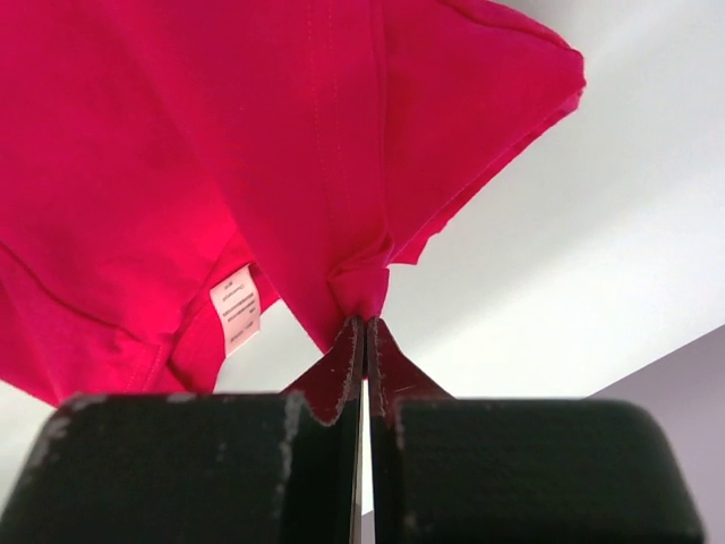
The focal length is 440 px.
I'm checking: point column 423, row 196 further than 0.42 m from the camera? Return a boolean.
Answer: false
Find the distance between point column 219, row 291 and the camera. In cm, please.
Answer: The depth is 21.3 cm.
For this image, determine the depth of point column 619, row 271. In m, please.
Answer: I'd say 0.273 m.
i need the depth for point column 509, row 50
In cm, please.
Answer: Around 16.2 cm.
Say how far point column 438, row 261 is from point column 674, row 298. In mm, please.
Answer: About 183 mm, straight-line.
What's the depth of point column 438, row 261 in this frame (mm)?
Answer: The depth is 242 mm.
